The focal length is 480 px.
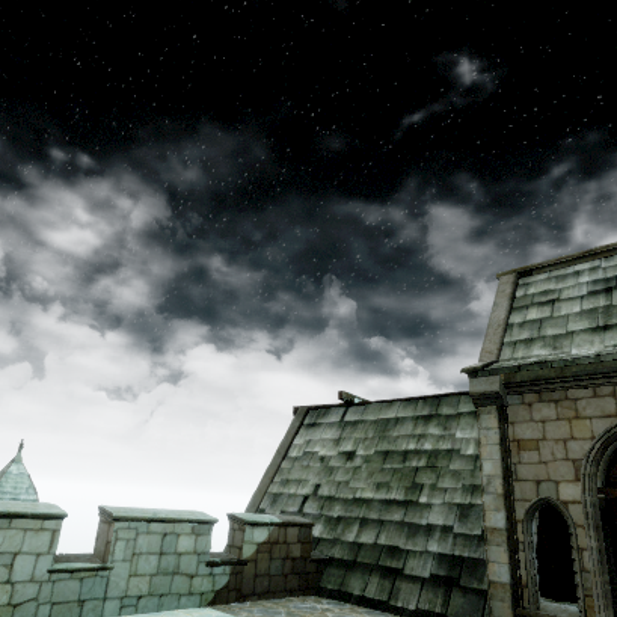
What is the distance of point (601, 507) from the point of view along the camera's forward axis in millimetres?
8212

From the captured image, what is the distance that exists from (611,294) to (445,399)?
5.65 m

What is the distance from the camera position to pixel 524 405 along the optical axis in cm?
953

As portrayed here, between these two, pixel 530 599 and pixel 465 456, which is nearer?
pixel 530 599

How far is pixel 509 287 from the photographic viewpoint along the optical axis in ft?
40.9

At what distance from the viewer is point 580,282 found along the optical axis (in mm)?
11351

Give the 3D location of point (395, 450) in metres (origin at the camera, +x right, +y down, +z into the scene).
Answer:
(2.53, 4.21, 14.07)

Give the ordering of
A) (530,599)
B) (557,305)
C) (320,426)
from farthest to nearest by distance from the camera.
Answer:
(320,426) > (557,305) > (530,599)

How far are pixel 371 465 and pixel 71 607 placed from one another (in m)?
8.69

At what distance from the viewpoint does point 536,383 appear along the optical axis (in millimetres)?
9397

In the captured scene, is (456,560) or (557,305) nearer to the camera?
(456,560)

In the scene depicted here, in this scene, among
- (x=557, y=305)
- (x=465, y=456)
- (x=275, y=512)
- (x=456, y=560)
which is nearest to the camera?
(x=456, y=560)

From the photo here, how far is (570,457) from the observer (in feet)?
28.5

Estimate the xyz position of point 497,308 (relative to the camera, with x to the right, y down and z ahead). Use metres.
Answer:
(4.58, 0.06, 12.04)

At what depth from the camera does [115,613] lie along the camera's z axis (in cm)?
808

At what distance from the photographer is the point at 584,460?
8.46 metres

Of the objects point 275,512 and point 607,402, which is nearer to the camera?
point 607,402

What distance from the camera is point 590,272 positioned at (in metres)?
11.5

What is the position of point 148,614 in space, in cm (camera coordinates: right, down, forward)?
(-291, 559, 840)

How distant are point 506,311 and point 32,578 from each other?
10933mm

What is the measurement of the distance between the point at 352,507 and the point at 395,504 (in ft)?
4.41

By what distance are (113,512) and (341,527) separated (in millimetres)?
6563

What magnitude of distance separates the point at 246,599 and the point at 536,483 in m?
6.45
